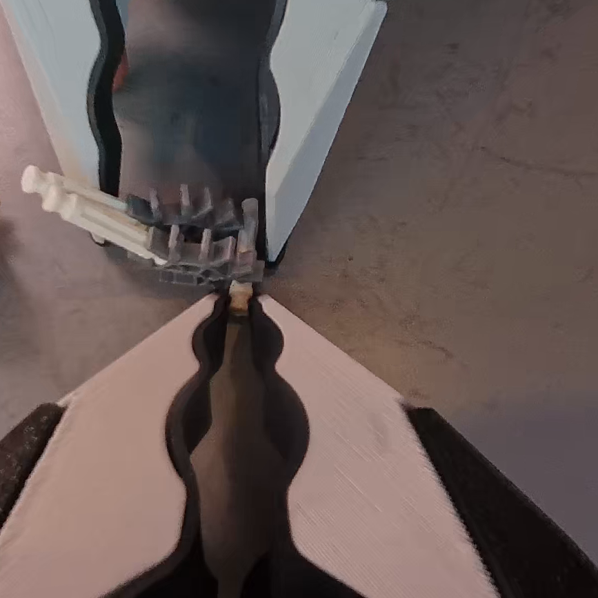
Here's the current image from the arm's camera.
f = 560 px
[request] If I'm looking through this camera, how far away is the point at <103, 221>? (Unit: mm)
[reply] around 132 mm
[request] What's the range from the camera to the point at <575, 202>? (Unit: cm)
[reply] around 17.9 cm
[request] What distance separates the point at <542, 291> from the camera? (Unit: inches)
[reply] around 6.6 in
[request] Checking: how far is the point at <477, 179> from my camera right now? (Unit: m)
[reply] around 0.179 m
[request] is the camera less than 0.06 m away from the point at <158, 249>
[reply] nope
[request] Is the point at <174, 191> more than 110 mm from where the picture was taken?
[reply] yep
